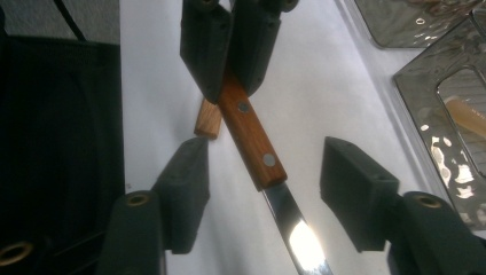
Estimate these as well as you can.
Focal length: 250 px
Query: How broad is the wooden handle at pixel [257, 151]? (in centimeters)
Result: Approximately 1.4 centimeters.
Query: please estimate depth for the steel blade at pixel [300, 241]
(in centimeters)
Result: It's 9.2 centimeters away.
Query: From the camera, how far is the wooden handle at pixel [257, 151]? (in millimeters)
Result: Close to 104 millimeters.
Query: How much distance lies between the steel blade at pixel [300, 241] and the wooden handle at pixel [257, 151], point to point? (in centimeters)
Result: The distance is about 3.8 centimeters.
